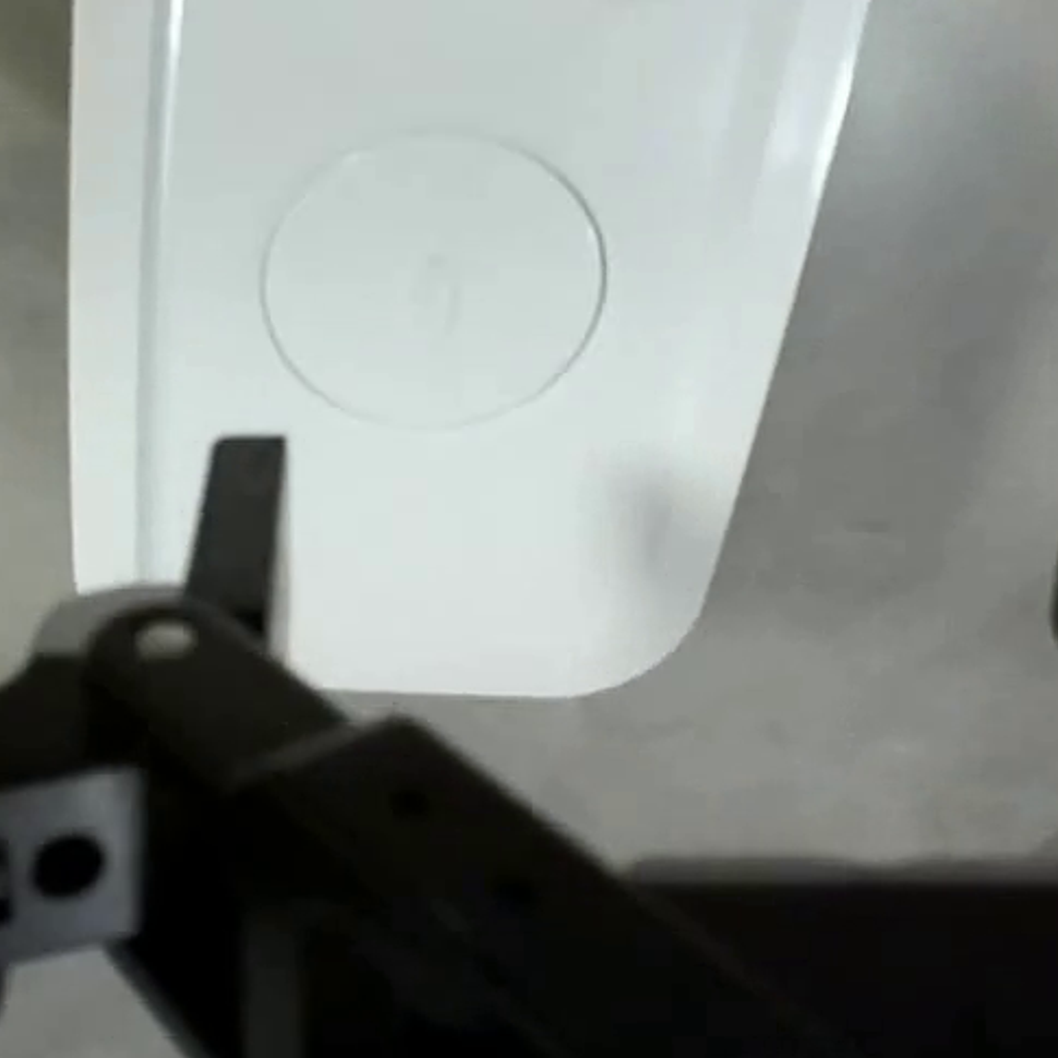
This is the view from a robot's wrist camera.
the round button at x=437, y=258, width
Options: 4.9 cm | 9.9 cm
4.9 cm
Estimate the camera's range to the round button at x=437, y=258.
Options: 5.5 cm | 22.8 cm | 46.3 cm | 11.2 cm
22.8 cm
